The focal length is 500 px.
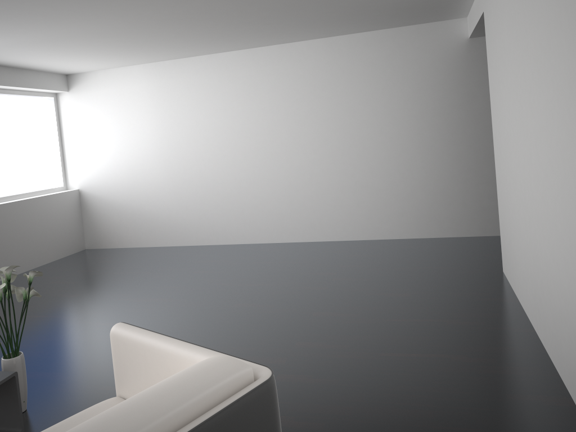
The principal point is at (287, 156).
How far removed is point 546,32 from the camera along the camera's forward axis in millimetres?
2272

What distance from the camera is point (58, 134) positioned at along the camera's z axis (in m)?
7.05

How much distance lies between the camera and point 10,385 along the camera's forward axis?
246cm

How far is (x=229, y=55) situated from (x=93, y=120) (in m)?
2.21

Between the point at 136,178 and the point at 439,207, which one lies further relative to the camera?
the point at 136,178

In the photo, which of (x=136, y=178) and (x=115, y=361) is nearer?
(x=115, y=361)

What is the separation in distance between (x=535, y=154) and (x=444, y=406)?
4.54 feet

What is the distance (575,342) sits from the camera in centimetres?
221

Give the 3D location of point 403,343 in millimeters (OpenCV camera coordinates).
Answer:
(716, 1167, 3085)

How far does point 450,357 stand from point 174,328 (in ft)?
6.50

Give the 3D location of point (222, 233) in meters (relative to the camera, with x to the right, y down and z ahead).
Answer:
(-0.87, 1.01, 6.55)

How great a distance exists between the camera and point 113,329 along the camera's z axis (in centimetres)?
200

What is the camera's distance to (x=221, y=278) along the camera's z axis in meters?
4.93

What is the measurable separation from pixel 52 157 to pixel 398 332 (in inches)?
229

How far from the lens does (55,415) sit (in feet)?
8.56

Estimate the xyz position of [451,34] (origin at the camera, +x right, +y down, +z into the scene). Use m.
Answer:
(1.86, -1.39, 5.64)

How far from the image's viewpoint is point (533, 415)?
2.23 metres

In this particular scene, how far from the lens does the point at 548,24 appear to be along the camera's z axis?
222cm

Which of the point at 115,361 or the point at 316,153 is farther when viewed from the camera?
the point at 316,153

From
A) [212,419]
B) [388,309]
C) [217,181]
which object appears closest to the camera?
[212,419]

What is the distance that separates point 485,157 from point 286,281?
108 inches

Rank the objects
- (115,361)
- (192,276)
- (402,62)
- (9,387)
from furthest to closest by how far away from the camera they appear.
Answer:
(402,62), (192,276), (9,387), (115,361)

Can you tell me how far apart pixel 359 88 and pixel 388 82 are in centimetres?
35
